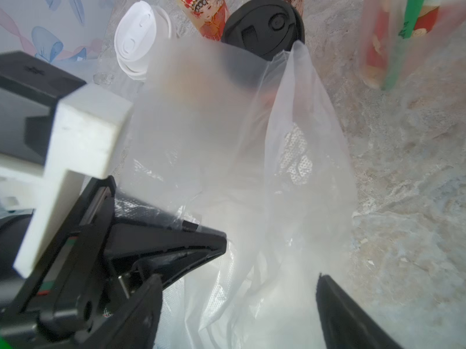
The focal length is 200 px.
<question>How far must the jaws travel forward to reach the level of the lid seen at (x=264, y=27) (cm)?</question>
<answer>17.0</answer>
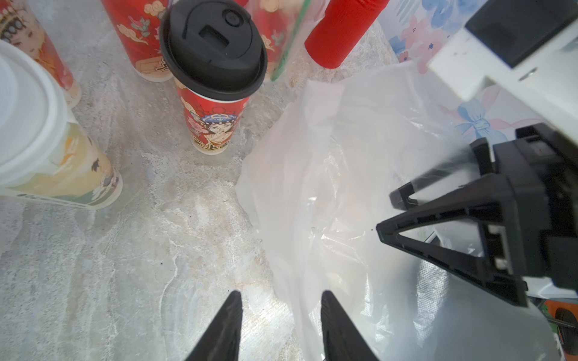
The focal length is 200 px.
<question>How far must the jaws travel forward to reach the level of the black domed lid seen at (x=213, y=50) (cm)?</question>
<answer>12.1</answer>
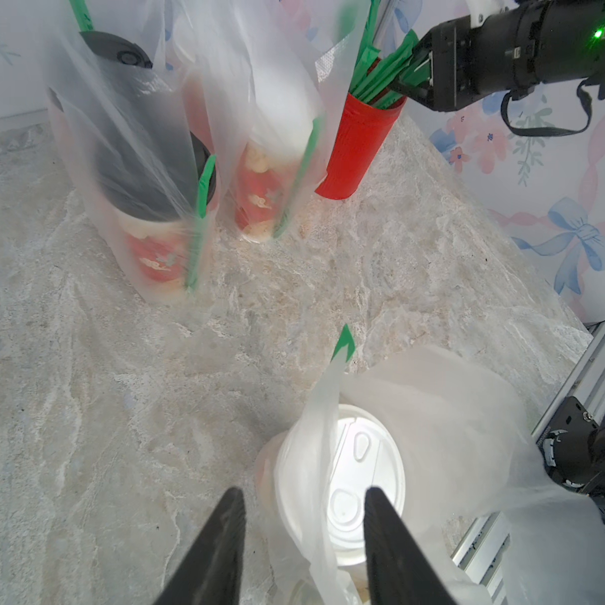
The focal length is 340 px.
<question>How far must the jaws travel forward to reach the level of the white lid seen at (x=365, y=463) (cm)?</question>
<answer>9.0</answer>
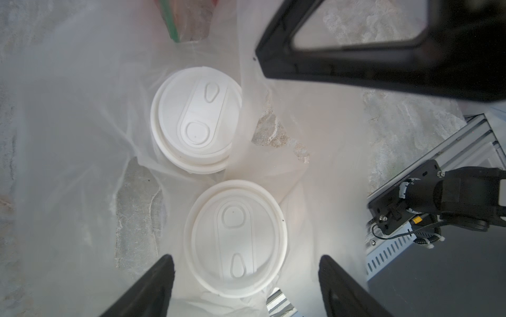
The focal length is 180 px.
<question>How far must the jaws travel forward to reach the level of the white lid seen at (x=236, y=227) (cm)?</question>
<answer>4.1</answer>
